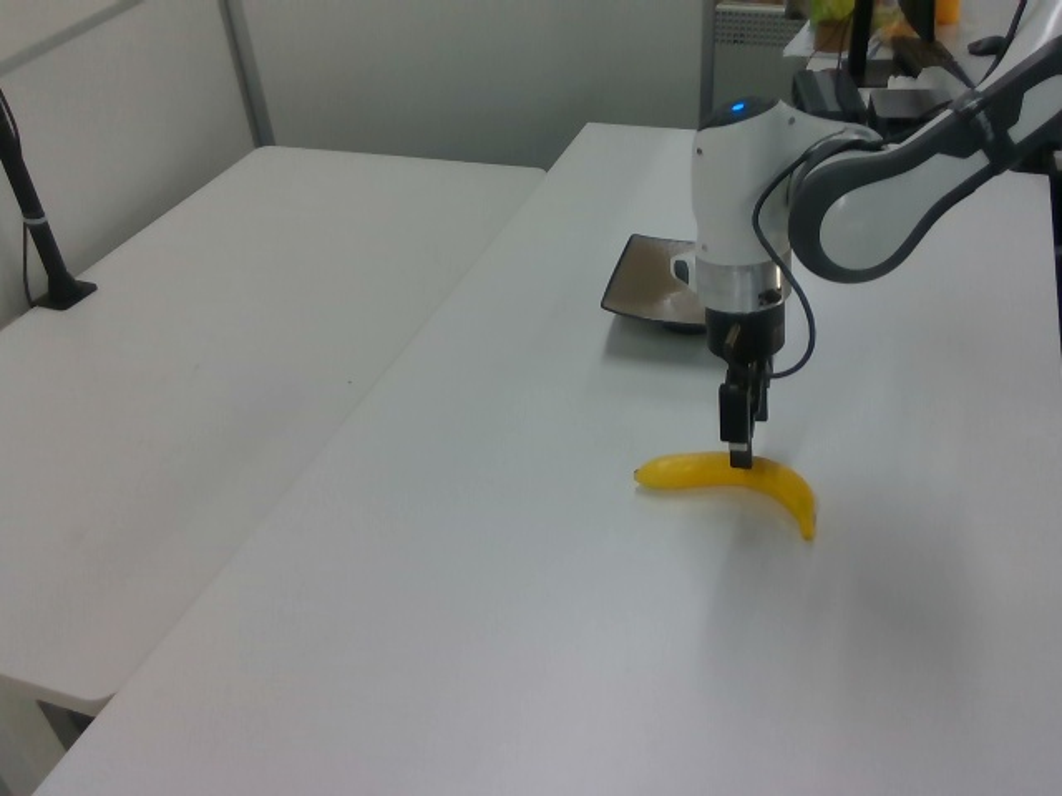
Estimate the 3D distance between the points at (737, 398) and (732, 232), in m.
0.157
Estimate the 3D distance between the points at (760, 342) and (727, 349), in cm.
3.2
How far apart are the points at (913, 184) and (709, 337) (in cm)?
25.9
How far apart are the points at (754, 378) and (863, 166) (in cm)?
25.8
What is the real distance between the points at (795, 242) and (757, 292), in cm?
9.8
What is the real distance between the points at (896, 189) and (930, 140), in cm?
4.3
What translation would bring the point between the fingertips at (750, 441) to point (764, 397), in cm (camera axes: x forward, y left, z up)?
1.7, -1.8, 4.7
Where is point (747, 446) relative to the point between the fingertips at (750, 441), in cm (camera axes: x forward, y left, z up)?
-5.4, 1.5, -0.3
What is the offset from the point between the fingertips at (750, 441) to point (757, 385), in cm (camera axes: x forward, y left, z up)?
-6.5, 0.8, 5.8
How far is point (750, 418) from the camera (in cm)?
98.2
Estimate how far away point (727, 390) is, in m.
0.951
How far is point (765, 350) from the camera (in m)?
0.959
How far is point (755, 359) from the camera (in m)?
0.961
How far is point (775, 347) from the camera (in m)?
0.963
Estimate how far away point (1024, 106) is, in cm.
75.4
